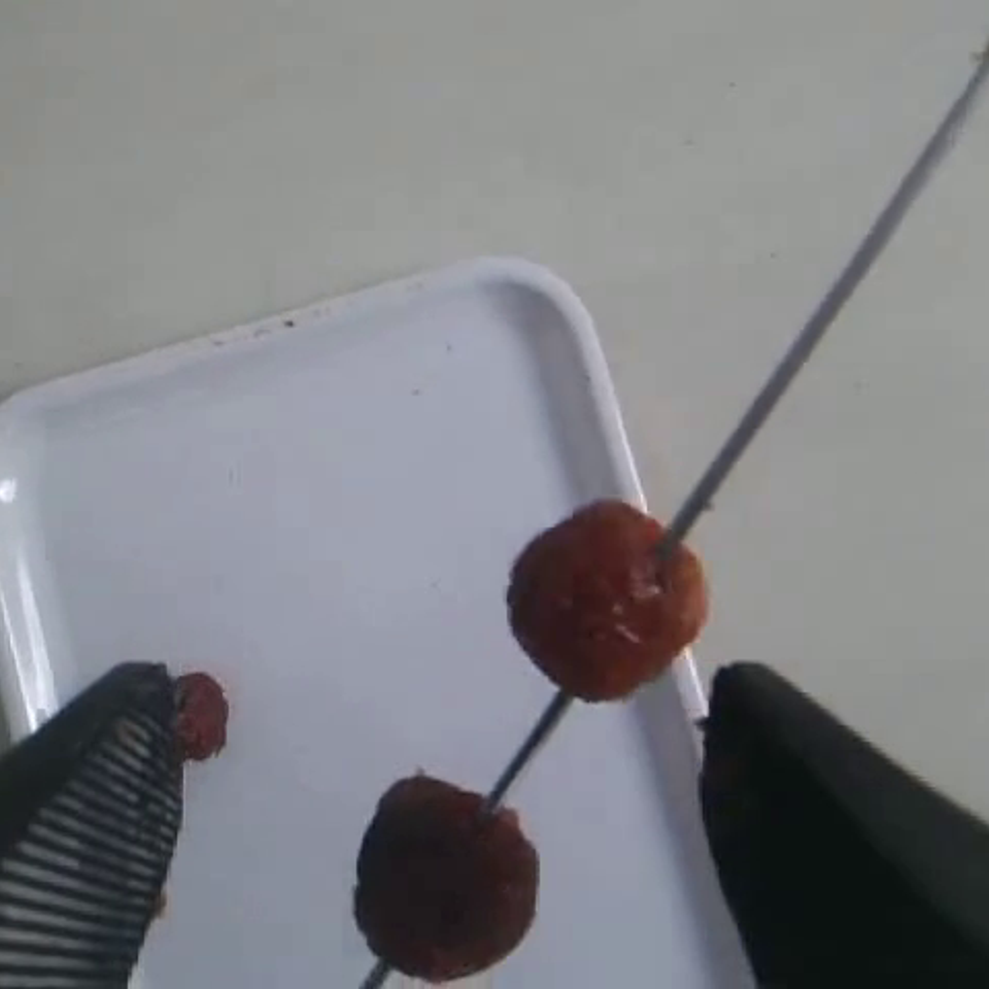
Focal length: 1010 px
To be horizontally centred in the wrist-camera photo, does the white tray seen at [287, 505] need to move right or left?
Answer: right
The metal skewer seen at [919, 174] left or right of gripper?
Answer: right
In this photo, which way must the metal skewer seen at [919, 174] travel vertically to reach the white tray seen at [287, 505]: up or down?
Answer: down
